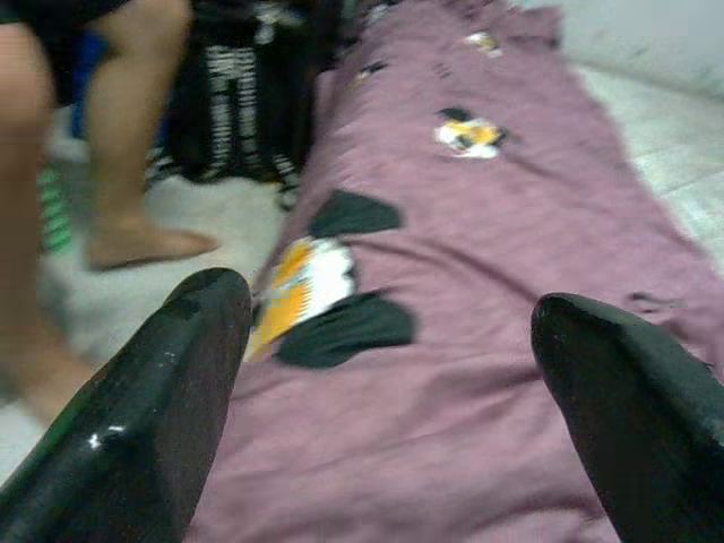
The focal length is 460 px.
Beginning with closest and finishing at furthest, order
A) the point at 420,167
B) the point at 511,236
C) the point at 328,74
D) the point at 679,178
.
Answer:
the point at 511,236, the point at 420,167, the point at 679,178, the point at 328,74

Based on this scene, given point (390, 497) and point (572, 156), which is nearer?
point (390, 497)

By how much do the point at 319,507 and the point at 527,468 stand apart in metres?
0.107

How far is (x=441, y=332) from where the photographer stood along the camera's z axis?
1.096ft

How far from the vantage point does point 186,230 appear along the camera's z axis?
3.115 ft

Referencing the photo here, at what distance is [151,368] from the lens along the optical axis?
0.062 m

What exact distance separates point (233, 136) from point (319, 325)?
89.0 cm

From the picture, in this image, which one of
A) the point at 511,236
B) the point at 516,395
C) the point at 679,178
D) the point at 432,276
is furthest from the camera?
the point at 679,178

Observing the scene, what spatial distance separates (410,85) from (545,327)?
0.746 metres

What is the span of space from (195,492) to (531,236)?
46.1 centimetres

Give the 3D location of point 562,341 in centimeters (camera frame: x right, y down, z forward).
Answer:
(3.8, 1.3, 8.9)

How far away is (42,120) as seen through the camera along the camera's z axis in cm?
43.7

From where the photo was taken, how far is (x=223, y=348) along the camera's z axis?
0.085 metres

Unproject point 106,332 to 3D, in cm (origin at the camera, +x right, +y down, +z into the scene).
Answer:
(-46.0, 10.5, 80.5)

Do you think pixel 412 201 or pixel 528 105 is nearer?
pixel 412 201

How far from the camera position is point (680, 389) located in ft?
0.197

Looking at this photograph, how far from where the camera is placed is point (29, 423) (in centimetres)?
67.0

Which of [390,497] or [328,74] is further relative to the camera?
[328,74]

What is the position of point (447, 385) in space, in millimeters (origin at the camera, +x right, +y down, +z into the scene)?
(49, 68, 277)

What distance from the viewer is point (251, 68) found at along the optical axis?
3.394 feet

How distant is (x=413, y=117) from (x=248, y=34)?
0.545 metres

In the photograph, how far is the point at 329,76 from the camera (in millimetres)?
1110

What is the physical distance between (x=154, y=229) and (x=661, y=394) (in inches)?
37.23
